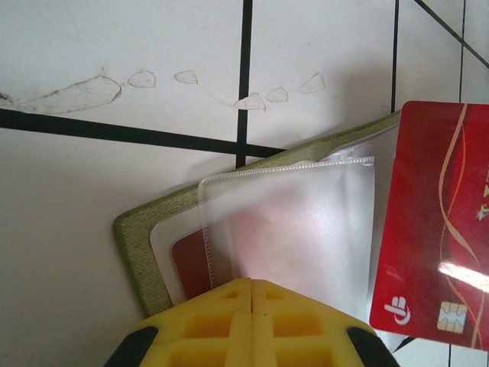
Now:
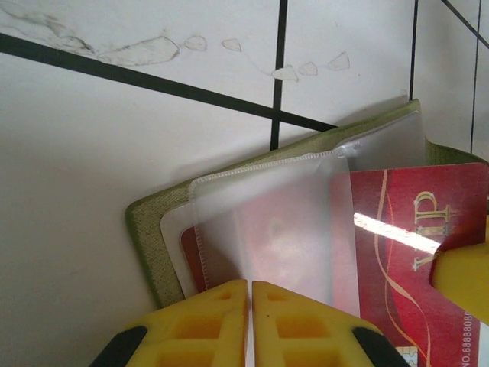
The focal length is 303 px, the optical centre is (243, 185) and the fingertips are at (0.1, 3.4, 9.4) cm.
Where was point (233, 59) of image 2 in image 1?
[188, 93]
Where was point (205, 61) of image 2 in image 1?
[155, 99]
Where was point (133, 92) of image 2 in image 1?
[65, 142]
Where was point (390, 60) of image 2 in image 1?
[369, 77]
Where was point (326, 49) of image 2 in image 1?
[298, 71]
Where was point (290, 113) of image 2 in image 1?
[258, 145]
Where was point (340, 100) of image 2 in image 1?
[315, 124]
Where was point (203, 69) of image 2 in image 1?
[152, 108]
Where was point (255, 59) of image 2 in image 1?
[215, 90]
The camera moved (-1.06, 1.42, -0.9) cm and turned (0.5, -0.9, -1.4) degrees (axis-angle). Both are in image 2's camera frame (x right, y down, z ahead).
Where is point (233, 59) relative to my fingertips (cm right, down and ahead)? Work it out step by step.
Match in image 1: (188, 93)
Lens distortion: small
Without the rotation = (188, 93) rotated by (-0.5, 0.9, 1.4) degrees = (195, 95)
Disparity in x = 195 − 233 = -38 px
Pixels from centre = 195 − 243 = -48 px
Depth = (focal length × move right − pixels from centre × move ahead) ÷ disparity = (303 × (-1.06) − (-48) × (-0.9)) ÷ (-38) = (-321.18 − 43.2) ÷ (-38) = -364.38 ÷ (-38) = 9.6 cm
Right of the camera = (x − centre x) × depth ÷ focal length = (233 − 243) × 9.6 ÷ 303 = -0.3 cm
Down from the camera = (y − centre y) × depth ÷ focal length = (59 − 185) × 9.6 ÷ 303 = -4.0 cm
From the fingertips = (right, down, depth) − fingertips = (-0.3, -4.0, 9.6) − (0.1, 3.4, 9.4) = (-0.4, -7.4, 0.2) cm
Would closing now pinch that exact spot? no
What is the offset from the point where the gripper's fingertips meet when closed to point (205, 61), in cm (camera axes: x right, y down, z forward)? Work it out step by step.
Match in image 1: (155, 99)
Lens distortion: small
Without the rotation = (155, 99) rotated by (-0.5, 0.9, 1.4) degrees = (162, 100)
Disparity in x = 162 − 205 = -43 px
Pixels from centre = 162 − 243 = -81 px
Depth = (focal length × move right − pixels from centre × move ahead) ÷ disparity = (303 × (-1.06) − (-81) × (-0.9)) ÷ (-43) = (-321.18 − 72.9) ÷ (-43) = -394.08 ÷ (-43) = 9.2 cm
Right of the camera = (x − centre x) × depth ÷ focal length = (205 − 243) × 9.2 ÷ 303 = -1.2 cm
Down from the camera = (y − centre y) × depth ÷ focal length = (61 − 185) × 9.2 ÷ 303 = -3.8 cm
From the fingertips = (right, down, depth) − fingertips = (-1.2, -3.8, 9.2) − (0.1, 3.4, 9.4) = (-1.3, -7.2, -0.2) cm
Would closing now pinch that exact spot? no
